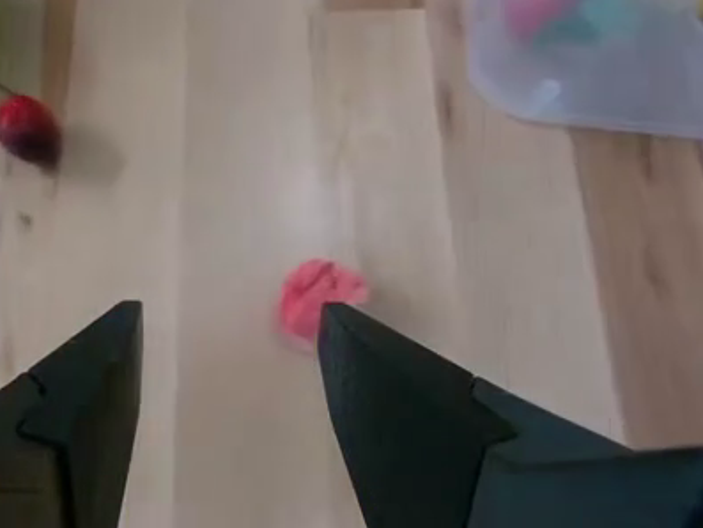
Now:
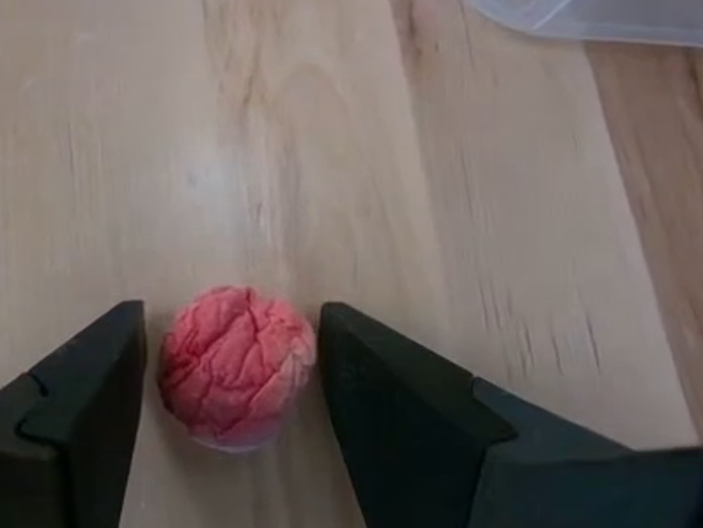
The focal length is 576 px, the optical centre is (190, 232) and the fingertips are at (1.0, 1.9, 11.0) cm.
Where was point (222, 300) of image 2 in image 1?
[315, 266]
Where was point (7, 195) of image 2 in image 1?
[190, 201]
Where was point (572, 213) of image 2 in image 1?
[547, 237]
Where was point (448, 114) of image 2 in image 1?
[468, 168]
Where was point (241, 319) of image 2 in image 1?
[326, 277]
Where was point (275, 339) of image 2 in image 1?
[345, 288]
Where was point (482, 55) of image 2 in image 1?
[494, 132]
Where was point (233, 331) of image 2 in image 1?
[321, 281]
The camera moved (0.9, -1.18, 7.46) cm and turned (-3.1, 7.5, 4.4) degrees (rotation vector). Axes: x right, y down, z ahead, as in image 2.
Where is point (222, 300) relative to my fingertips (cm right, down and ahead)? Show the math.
In image 1: (315, 266)
Lens distortion: small
With the camera's turn undone = (315, 266) rotated by (3.1, -7.5, -4.4) degrees = (239, 228)
Parallax in y = 228 - 300 = -72 px
Pixels from centre = 228 - 232 = -4 px
Depth = (focal length * move down - pixels from centre * move ahead) / parallax = (576 * (-1.18) - (-4) * 7.46) / (-72) = (-679.68 - (-29.84)) / (-72) = -649.84 / (-72) = 9.0 cm
Right of the camera = (x - centre x) * depth / focal length = (222 - 190) * 9.0 / 576 = 0.5 cm
Down from the camera = (y - centre y) * depth / focal length = (300 - 232) * 9.0 / 576 = 1.1 cm
Offset = (right, down, depth) - fingertips = (0.5, 1.1, 9.0) - (1.0, 1.9, 11.0) = (-0.5, -0.8, -2.0) cm
Is that point where the fingertips would close? maybe
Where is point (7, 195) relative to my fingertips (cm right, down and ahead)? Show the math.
In image 1: (190, 201)
Lens distortion: small
With the camera's turn undone = (190, 201) rotated by (3.1, -7.5, -4.4) degrees = (110, 172)
Parallax in x = 110 - 7 = 103 px
Pixels from centre = 110 - 190 = -80 px
Depth = (focal length * move right - pixels from centre * move ahead) / parallax = (576 * 0.9 - (-80) * 7.46) / 103 = (518.4 - (-596.8)) / 103 = 1115.2 / 103 = 10.8 cm
Right of the camera = (x - centre x) * depth / focal length = (7 - 190) * 10.8 / 576 = -3.4 cm
Down from the camera = (y - centre y) * depth / focal length = (195 - 232) * 10.8 / 576 = -0.7 cm
Offset = (right, down, depth) - fingertips = (-3.4, -0.7, 10.8) - (1.0, 1.9, 11.0) = (-4.4, -2.6, -0.2) cm
Is that point where the fingertips would close? no
